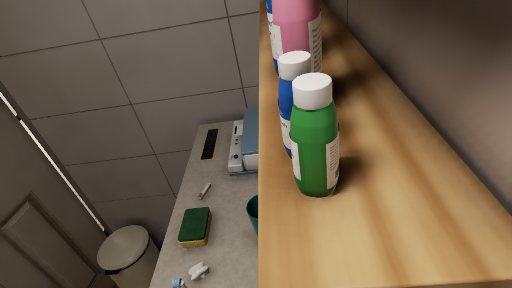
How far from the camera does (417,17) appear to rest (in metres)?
0.27

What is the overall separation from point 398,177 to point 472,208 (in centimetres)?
4.7

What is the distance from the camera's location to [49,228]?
4.178ft

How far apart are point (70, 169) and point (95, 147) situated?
205 millimetres

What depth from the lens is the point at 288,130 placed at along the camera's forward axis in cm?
22.7

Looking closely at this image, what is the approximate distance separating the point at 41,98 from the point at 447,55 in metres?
1.32

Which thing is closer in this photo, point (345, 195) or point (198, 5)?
point (345, 195)

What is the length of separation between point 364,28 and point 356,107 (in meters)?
0.19

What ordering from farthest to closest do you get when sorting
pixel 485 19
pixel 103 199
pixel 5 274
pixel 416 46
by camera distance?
1. pixel 103 199
2. pixel 5 274
3. pixel 416 46
4. pixel 485 19

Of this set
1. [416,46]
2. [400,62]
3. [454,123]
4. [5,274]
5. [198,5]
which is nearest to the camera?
[454,123]

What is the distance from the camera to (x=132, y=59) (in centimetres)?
101.6

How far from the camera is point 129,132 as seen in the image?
120.3cm

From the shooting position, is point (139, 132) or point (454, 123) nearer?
point (454, 123)

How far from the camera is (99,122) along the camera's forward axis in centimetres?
117.4

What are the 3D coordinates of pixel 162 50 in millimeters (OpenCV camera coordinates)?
(-323, -323, 996)

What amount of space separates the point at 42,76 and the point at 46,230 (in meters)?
0.67

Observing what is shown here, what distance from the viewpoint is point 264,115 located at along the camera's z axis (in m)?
0.31

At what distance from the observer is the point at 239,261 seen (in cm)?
63.4

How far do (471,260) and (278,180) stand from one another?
128 mm

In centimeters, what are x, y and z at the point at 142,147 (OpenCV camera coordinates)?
(-49.1, 1.5, 124.9)

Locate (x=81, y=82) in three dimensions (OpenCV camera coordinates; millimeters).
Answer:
(-648, -228, 1070)

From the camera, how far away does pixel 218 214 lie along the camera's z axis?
2.467 ft

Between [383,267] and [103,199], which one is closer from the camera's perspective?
[383,267]
